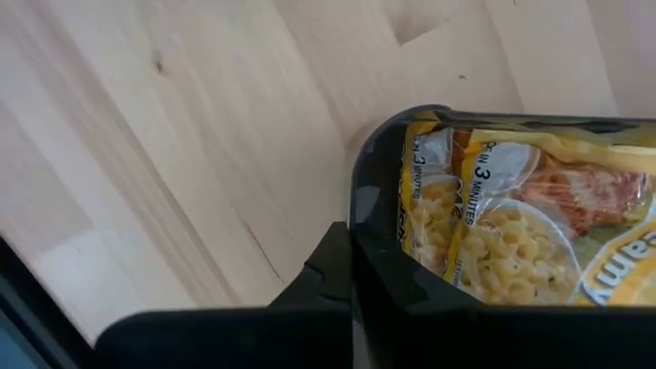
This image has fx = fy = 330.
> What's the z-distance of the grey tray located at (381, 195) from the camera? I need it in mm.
173
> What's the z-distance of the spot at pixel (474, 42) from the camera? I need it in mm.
168
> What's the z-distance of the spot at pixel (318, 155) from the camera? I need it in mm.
177
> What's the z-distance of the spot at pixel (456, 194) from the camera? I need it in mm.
121
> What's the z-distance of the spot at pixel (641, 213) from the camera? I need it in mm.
104
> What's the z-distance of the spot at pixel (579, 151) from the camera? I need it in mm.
107
